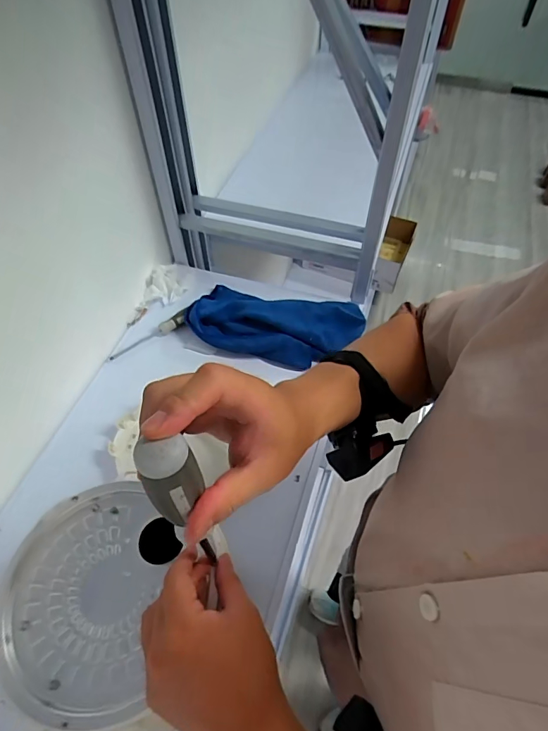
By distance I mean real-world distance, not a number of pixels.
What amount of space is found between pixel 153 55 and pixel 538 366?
0.70m

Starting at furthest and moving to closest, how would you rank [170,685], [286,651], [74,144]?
[286,651], [74,144], [170,685]

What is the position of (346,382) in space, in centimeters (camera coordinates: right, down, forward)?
(6.1, 1.4, 35.9)

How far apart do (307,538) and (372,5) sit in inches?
76.91

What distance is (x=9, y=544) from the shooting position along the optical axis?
0.58 metres

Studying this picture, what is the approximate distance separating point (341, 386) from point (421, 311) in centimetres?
16.1

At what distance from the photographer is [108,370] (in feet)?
2.46

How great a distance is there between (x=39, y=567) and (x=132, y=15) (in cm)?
70.4

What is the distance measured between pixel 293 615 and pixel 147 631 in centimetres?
121.5

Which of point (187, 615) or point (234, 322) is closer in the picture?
point (187, 615)

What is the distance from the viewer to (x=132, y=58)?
641 millimetres

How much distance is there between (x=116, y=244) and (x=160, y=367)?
273 mm

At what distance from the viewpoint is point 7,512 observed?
1.989 ft

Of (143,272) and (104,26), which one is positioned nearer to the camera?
(104,26)

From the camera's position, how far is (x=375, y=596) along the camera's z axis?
34.9 centimetres

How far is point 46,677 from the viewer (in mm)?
337

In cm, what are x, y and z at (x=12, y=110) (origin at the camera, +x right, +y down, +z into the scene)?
(-41.9, -40.9, 69.0)

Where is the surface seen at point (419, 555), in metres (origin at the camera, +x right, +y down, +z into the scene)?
(0.101, 0.132, 0.300)

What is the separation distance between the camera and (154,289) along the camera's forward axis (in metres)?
0.84

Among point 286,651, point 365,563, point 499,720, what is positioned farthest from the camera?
point 286,651

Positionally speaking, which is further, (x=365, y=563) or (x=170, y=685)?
(x=365, y=563)

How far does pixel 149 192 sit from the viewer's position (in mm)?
819

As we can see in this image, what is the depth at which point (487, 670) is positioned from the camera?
22.5 cm
